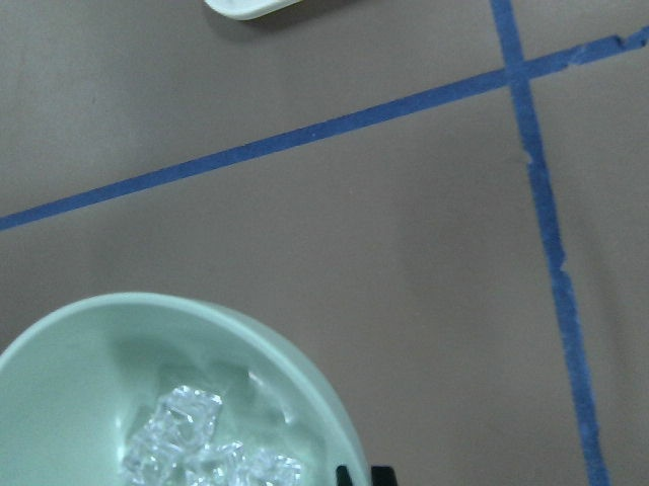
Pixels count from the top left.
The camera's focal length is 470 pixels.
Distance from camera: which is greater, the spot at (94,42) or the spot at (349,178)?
That would be the spot at (94,42).
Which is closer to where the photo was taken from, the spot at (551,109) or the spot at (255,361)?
Pretty sure it's the spot at (255,361).
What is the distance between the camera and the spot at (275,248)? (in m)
It's roughly 0.287 m from the lens.
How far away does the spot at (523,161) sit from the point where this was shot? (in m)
0.244 m, roughly.
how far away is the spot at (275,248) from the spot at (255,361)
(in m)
Approximately 0.109 m.
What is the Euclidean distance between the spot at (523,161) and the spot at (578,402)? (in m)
Approximately 0.126 m.
